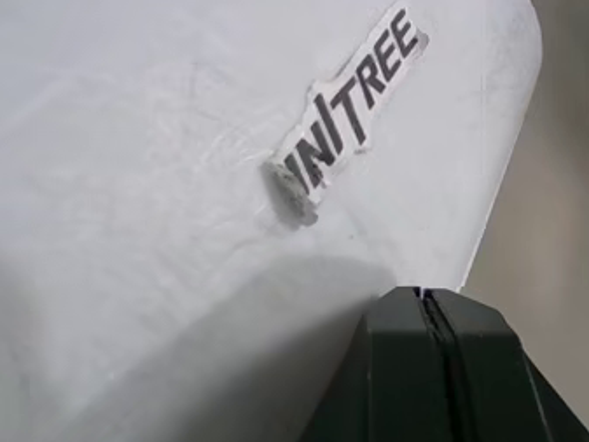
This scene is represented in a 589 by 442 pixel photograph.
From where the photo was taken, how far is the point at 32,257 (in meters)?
0.070

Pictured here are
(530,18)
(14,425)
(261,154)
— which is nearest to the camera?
(14,425)

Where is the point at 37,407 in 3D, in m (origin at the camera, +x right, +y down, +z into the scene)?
(-0.024, 0.018, 0.067)

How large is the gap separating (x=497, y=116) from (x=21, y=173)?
0.099 meters

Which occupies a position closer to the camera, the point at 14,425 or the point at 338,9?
the point at 14,425

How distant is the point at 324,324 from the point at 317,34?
43mm

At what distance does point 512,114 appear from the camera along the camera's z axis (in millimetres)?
147

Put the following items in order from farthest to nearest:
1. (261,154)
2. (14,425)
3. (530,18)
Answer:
(530,18) → (261,154) → (14,425)

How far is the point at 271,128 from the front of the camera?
94 mm

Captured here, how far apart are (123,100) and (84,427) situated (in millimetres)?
36

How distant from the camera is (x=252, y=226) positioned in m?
0.088

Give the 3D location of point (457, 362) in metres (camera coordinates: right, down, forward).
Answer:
(0.017, 0.015, 0.070)

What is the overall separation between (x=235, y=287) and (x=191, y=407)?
0.016 meters

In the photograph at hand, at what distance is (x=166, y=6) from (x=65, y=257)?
0.034 meters

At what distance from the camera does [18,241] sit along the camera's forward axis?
0.070 metres

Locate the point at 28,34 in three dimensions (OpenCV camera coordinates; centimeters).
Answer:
(-2.7, -1.9, 7.5)

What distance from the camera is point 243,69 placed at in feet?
0.304

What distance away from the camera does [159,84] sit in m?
0.084

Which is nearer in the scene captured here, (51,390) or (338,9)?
(51,390)

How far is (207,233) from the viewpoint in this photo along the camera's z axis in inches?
3.30

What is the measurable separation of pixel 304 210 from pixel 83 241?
1.24 inches

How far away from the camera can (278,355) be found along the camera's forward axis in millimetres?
87

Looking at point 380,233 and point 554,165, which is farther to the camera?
point 554,165
